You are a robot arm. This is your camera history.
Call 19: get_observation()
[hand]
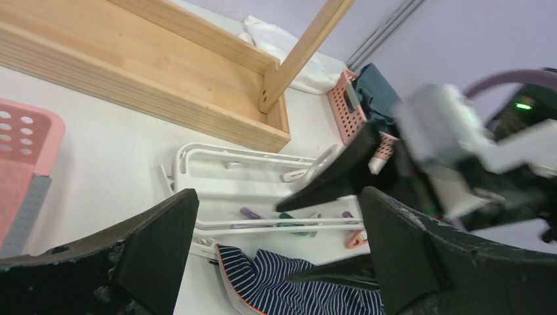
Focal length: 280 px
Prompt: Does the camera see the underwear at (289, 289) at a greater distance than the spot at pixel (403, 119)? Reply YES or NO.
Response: YES.

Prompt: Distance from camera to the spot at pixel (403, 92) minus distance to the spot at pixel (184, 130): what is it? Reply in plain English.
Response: Subtracting the depth of the spot at pixel (184, 130) from that of the spot at pixel (403, 92) gives 47.0 centimetres.

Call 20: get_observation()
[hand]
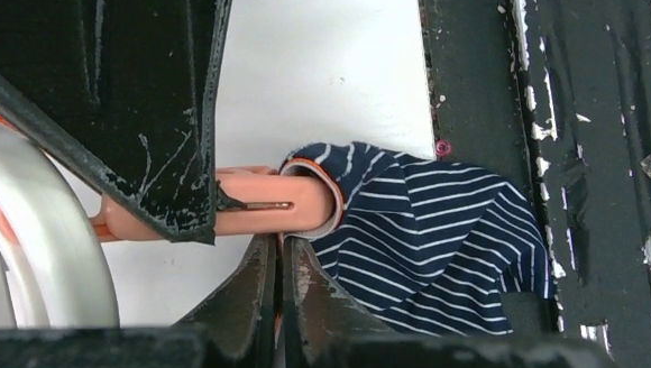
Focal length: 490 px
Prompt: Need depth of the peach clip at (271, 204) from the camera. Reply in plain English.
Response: The estimated depth of the peach clip at (271, 204) from the camera is 12.4 centimetres.

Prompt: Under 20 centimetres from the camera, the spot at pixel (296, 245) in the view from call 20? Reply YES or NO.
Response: YES.

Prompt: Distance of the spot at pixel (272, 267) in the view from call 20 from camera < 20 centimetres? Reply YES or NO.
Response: YES.

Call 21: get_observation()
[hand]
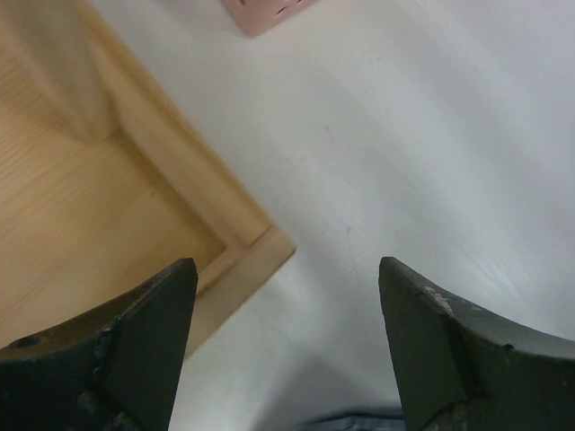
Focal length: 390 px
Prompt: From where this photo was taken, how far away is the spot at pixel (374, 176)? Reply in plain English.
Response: The camera depth at the spot at pixel (374, 176) is 23.0 centimetres.

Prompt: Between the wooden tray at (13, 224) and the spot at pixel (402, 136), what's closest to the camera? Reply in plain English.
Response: Checking the wooden tray at (13, 224) against the spot at pixel (402, 136), the one with less depth is the wooden tray at (13, 224).

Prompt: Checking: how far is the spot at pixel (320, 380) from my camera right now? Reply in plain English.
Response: The spot at pixel (320, 380) lies at roughly 21.1 centimetres from the camera.

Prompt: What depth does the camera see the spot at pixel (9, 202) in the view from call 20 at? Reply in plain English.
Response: The camera sees the spot at pixel (9, 202) in the view from call 20 at a depth of 8.3 centimetres.

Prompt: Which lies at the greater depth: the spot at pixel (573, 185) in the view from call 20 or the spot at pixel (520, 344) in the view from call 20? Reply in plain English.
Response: Of the spot at pixel (573, 185) in the view from call 20 and the spot at pixel (520, 344) in the view from call 20, the more remote from the camera is the spot at pixel (573, 185) in the view from call 20.

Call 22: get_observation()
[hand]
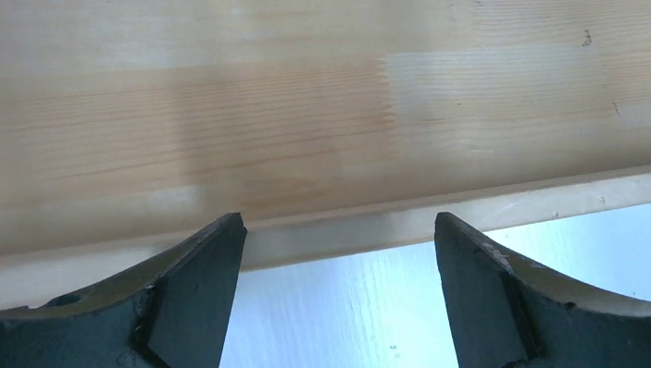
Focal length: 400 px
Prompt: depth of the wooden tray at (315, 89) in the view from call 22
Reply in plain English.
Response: The distance from the camera to the wooden tray at (315, 89) in the view from call 22 is 21.1 centimetres.

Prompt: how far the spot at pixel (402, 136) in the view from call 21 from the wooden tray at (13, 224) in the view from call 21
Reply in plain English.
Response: The vector from the spot at pixel (402, 136) in the view from call 21 to the wooden tray at (13, 224) in the view from call 21 has a length of 20.9 centimetres.

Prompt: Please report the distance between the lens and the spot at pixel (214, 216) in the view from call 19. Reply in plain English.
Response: Looking through the camera, the spot at pixel (214, 216) in the view from call 19 is about 38.1 centimetres away.

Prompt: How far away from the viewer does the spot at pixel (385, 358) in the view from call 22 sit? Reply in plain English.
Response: The distance from the camera to the spot at pixel (385, 358) in the view from call 22 is 21.8 centimetres.

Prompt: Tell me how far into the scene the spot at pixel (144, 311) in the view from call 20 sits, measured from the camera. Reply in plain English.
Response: Measured from the camera, the spot at pixel (144, 311) in the view from call 20 is 27.9 centimetres away.

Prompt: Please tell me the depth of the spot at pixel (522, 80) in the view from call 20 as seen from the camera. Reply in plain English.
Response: From where the picture was taken, the spot at pixel (522, 80) in the view from call 20 is about 24.6 centimetres away.

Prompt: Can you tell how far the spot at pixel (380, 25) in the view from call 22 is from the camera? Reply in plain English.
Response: The spot at pixel (380, 25) in the view from call 22 has a depth from the camera of 21.7 centimetres.

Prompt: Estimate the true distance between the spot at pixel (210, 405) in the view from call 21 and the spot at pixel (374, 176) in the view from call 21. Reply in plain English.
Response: The real-world distance between the spot at pixel (210, 405) in the view from call 21 and the spot at pixel (374, 176) in the view from call 21 is approximately 15.3 centimetres.

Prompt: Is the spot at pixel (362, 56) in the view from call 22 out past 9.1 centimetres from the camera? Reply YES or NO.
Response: YES.

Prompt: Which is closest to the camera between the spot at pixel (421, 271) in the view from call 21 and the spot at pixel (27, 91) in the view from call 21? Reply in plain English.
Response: Of the spot at pixel (421, 271) in the view from call 21 and the spot at pixel (27, 91) in the view from call 21, the camera is closer to the spot at pixel (27, 91) in the view from call 21.

